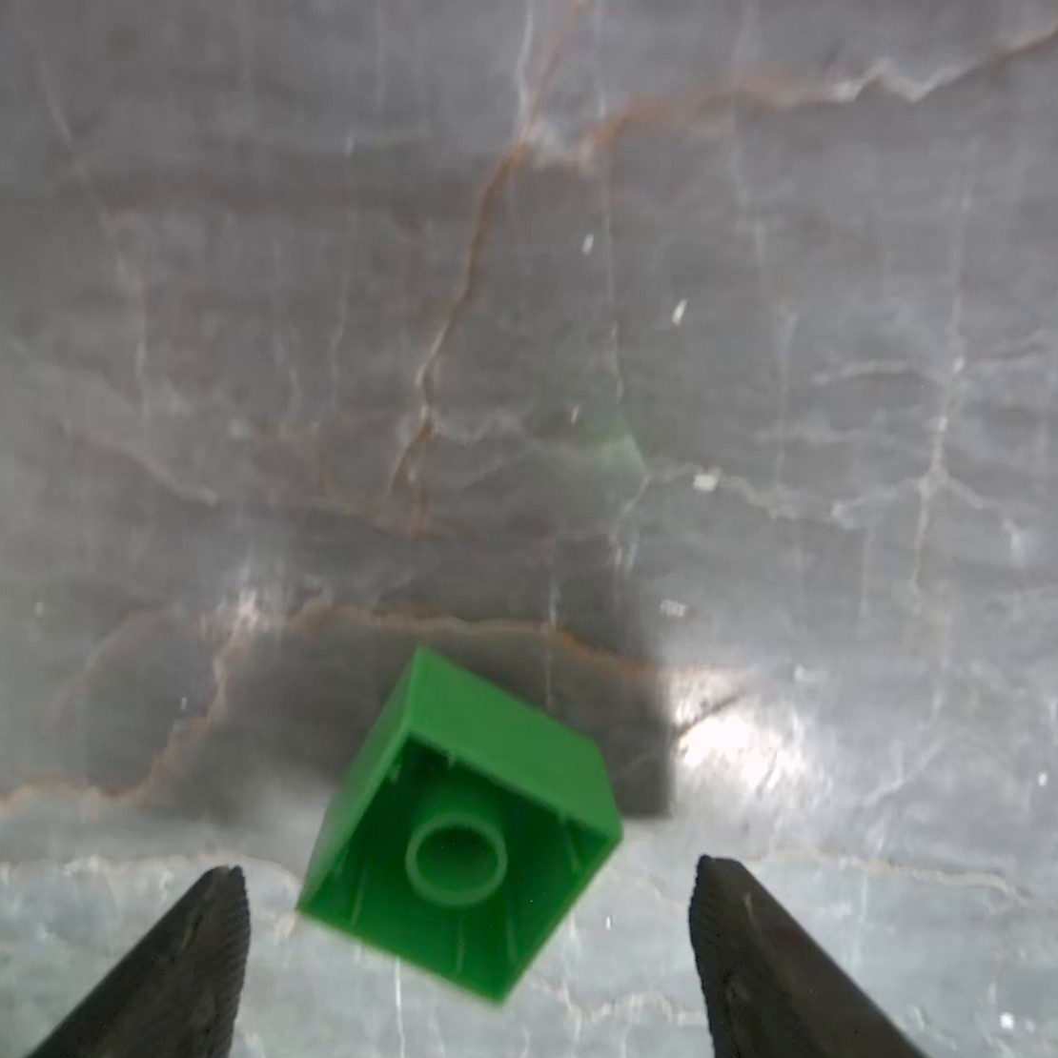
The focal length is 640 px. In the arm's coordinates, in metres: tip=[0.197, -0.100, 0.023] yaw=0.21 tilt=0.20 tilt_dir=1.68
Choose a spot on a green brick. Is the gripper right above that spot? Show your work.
Green brick: at (458, 826)
Spot straight below the gripper: (470, 908)
Gap right in the picture ≈ -0.002 m
Gap up in the picture ≈ 0.016 m
Picture right, in the arm's axes = (cos(yaw), sin(yaw)) = (cos(0.21), sin(0.21)) = (0.978, 0.208)
Picture up, in the arm's axes = (-sin(yaw), cos(yaw)) = (-0.208, 0.978)
Move = gap right × picture right + gap up × picture up = -0.002 × (0.978, 0.208) + 0.016 × (-0.208, 0.978) = (-0.005, 0.015) m
Goal = tip + move = (0.197, -0.100) + (-0.005, 0.015) = (0.192, -0.085) m
Distance to move = √((-0.005)² + 0.015²) = 0.016 m
Lined up (within 0.02 m)? 0.016 < 0.02, so yes
